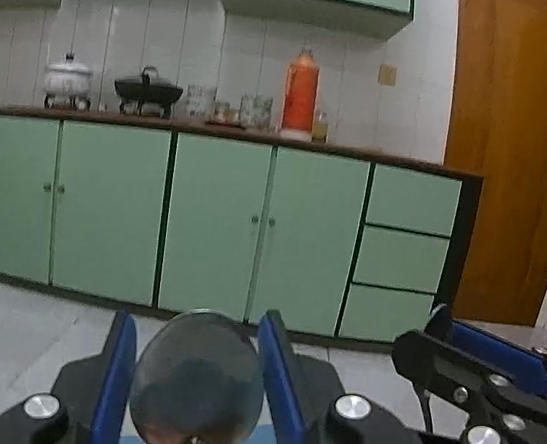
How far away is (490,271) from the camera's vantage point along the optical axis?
226.4 centimetres

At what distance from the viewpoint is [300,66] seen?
1.589 metres

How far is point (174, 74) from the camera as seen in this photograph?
6.690ft

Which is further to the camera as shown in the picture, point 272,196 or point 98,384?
point 272,196

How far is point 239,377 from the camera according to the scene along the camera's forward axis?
102 mm

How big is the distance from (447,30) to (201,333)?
7.643 feet

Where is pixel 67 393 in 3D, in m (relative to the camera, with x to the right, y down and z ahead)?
(-0.040, 0.035, 0.078)

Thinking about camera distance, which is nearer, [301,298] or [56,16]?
[301,298]

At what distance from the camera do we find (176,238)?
164.6 centimetres

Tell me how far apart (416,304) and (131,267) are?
1.141 m

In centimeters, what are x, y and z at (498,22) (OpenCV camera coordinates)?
(124.1, -103.3, 198.9)

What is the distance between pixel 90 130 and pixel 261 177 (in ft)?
2.213

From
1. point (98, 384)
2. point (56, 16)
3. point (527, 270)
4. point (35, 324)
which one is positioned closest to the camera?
point (98, 384)

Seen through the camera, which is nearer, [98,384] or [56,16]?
[98,384]

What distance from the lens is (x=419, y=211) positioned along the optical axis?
1.624 metres

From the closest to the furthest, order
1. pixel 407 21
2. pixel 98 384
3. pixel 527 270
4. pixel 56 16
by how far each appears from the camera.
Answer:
pixel 98 384
pixel 407 21
pixel 56 16
pixel 527 270

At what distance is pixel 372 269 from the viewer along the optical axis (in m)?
1.669

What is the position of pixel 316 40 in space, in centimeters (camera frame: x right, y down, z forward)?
(23.1, -86.3, 201.8)

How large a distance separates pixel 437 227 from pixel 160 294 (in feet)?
3.629

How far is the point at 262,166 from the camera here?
1.589 meters

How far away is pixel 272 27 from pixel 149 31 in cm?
60.2

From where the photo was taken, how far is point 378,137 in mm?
2110

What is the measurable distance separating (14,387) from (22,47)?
1.815 m
